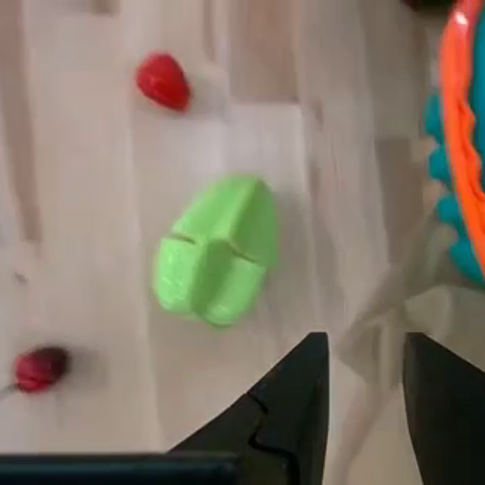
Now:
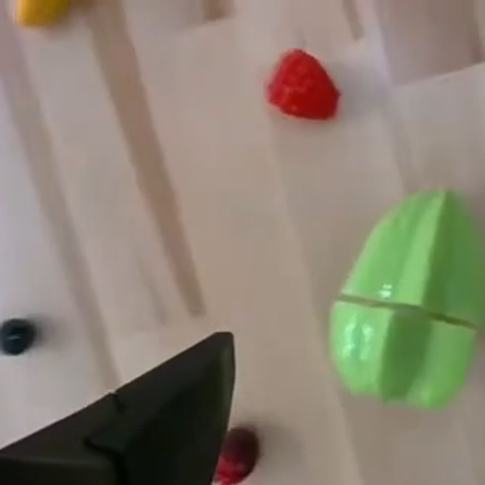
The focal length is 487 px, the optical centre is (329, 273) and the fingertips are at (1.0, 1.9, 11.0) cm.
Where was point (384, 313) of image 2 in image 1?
[199, 246]
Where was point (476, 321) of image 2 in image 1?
[266, 264]
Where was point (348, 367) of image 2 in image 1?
[164, 288]
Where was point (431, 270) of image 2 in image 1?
[241, 217]
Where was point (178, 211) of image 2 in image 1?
[34, 151]
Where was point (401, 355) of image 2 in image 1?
[209, 276]
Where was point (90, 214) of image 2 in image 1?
out of view
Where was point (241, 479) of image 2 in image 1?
[44, 388]
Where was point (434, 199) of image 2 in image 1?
[249, 179]
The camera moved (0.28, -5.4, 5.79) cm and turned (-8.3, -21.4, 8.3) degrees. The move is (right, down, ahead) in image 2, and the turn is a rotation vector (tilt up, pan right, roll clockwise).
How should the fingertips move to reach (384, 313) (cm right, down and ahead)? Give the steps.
Match in image 1: (199, 246)
Lens distortion: small
Corrected for the turn = (199, 246) rotated by (8.3, 21.4, -8.3) degrees = (376, 181)
Disparity in y = 181 - 313 = -132 px
Pixels from centre = 181 - 273 = -92 px
Depth = (focal length × move down - pixels from centre × move ahead) / disparity = (487 × (-5.4) - (-92) × 5.79) / (-132) = (-2629.8 - (-532.68)) / (-132) = -2097.12 / (-132) = 15.9 cm
Right of the camera = (x - centre x) × depth / focal length = (384 - 329) × 15.9 / 487 = 1.8 cm
Down from the camera = (y - centre y) × depth / focal length = (313 - 273) × 15.9 / 487 = 1.3 cm
From the fingertips = (right, down, depth) - fingertips = (1.8, 1.3, 15.9) - (1.0, 1.9, 11.0) = (0.8, -0.6, 4.9) cm
Would the fingertips close on that exact spot? no
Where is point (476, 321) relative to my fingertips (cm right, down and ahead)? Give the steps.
Match in image 1: (266, 264)
Lens distortion: small
Corrected for the turn = (266, 264) rotated by (8.3, 21.4, -8.3) degrees = (445, 187)
Disparity in y = 187 - 321 = -134 px
Pixels from centre = 187 - 273 = -86 px
Depth = (focal length × move down - pixels from centre × move ahead) / disparity = (487 × (-5.4) - (-86) × 5.79) / (-134) = (-2629.8 - (-497.94)) / (-134) = -2131.86 / (-134) = 15.9 cm
Right of the camera = (x - centre x) × depth / focal length = (476 - 329) × 15.9 / 487 = 4.8 cm
Down from the camera = (y - centre y) × depth / focal length = (321 - 273) × 15.9 / 487 = 1.6 cm
From the fingertips = (right, down, depth) - fingertips = (4.8, 1.6, 15.9) - (1.0, 1.9, 11.0) = (3.8, -0.3, 4.9) cm
Would the fingertips close on that exact spot? no
